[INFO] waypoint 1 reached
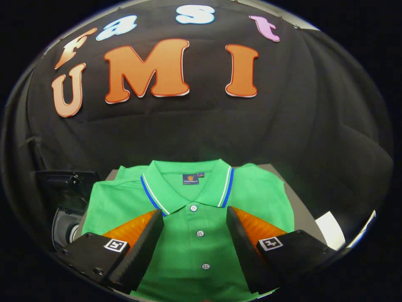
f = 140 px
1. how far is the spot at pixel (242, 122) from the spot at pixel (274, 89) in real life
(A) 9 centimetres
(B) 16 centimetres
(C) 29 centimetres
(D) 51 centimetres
(C) 29 centimetres
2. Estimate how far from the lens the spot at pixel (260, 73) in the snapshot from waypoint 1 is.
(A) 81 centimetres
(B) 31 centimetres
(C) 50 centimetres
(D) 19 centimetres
(C) 50 centimetres
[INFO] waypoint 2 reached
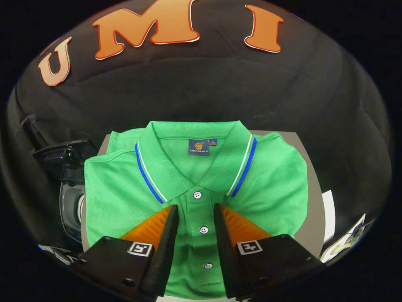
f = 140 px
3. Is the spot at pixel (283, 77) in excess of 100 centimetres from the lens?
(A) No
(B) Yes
(A) No
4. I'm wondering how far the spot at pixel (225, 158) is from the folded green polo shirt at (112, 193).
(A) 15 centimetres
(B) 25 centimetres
(A) 15 centimetres
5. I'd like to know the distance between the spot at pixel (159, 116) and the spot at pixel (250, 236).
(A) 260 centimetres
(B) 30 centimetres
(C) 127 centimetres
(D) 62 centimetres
(D) 62 centimetres
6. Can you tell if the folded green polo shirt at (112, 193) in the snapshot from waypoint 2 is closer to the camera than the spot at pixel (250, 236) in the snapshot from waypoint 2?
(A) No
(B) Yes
(A) No
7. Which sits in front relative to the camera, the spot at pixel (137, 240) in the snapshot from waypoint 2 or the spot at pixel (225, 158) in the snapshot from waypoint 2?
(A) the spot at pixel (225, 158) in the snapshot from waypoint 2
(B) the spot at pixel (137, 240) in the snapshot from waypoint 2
(B) the spot at pixel (137, 240) in the snapshot from waypoint 2
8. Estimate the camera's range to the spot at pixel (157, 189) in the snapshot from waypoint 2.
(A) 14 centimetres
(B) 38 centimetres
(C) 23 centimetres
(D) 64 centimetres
(A) 14 centimetres
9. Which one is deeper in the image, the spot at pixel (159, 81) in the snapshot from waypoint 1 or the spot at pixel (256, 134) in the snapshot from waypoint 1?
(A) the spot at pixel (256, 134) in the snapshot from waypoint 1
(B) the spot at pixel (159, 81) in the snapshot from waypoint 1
(A) the spot at pixel (256, 134) in the snapshot from waypoint 1
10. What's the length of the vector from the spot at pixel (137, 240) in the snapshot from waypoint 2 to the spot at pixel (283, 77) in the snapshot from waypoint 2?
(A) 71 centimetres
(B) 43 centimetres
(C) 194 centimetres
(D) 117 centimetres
(A) 71 centimetres
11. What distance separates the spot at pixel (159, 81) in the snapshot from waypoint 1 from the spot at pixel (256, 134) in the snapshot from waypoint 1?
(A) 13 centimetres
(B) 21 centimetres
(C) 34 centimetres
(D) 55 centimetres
(D) 55 centimetres
